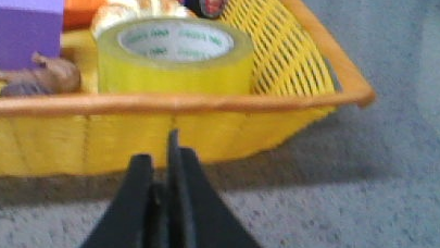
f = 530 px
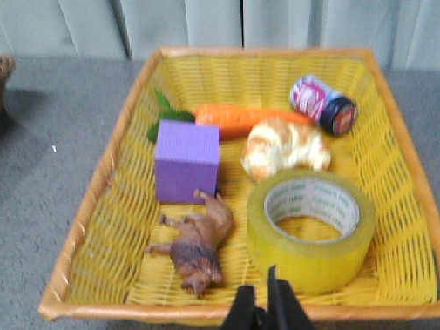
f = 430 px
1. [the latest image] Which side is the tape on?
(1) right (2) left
(1) right
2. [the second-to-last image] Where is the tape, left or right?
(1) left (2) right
(1) left
